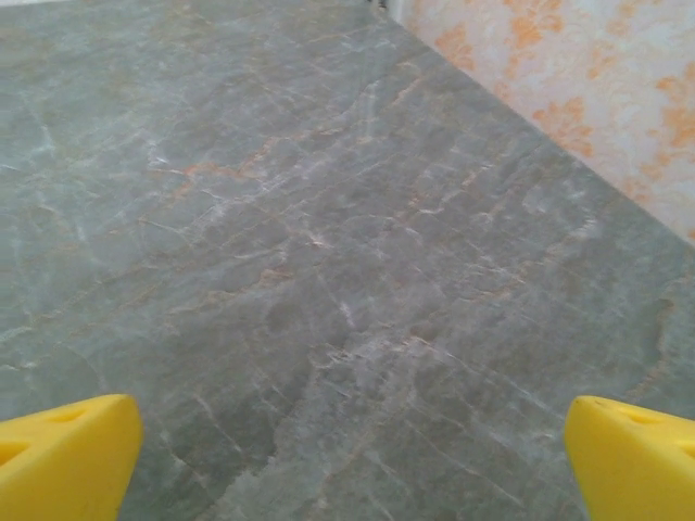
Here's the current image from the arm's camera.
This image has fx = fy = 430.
Could you work out the distance between the point at (431,350) and the patterned wall near (586,76)?
Options: 243 millimeters | 416 millimeters | 713 millimeters | 142 millimeters

243 millimeters

Depth ordering question: the point at (344,231) in front of the patterned wall near (586,76) relative to the camera?
Options: Yes | No

Yes

What is the distance between the camera and the point at (431,350)?
Options: 164 millimeters | 338 millimeters

164 millimeters

How much greater is the camera distance to the point at (103,208) than to the point at (510,397)?
Options: 48 millimeters | 98 millimeters

48 millimeters

what depth is the point at (203,205) at
Options: 290 millimeters | 147 millimeters | 206 millimeters | 407 millimeters

206 millimeters

Give the depth of the point at (52,113) relative to the camera.
Options: 248 millimeters | 458 millimeters

248 millimeters

Tell me the distance from the viewpoint to the point at (648,45).
Options: 498 millimeters | 353 millimeters | 250 millimeters

250 millimeters

